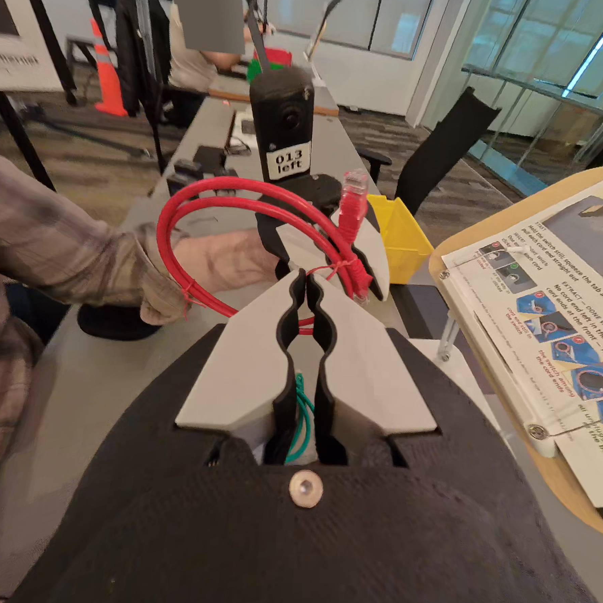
the point at (322, 265)-to-point at (70, 436) depth gap - 0.138 meters
depth margin the point at (494, 286) over the point at (83, 576) - 0.277 meters
depth of the point at (321, 448) - 0.348 meters
measured depth of the point at (120, 11) - 1.577 meters
est. distance the point at (70, 436) to the point at (321, 448) - 0.299 meters
